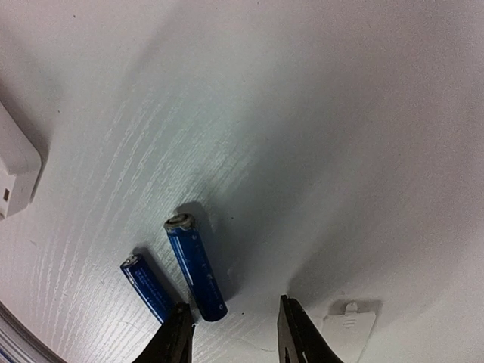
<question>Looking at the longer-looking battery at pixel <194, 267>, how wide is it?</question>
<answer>10mm</answer>
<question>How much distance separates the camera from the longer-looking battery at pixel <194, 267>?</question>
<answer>84mm</answer>
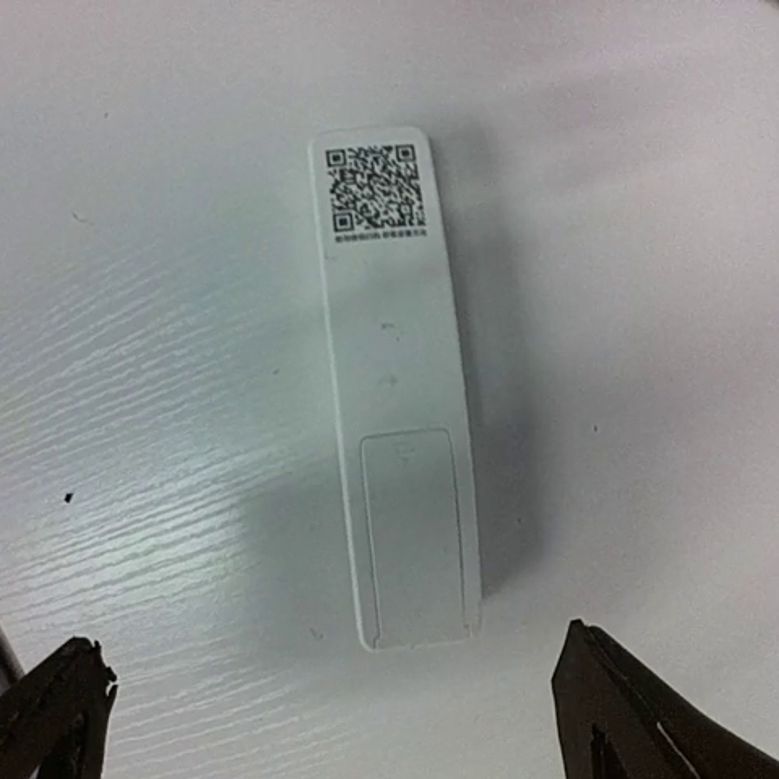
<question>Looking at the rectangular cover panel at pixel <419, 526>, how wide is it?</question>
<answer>24mm</answer>
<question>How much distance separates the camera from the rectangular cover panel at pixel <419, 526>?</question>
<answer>143mm</answer>
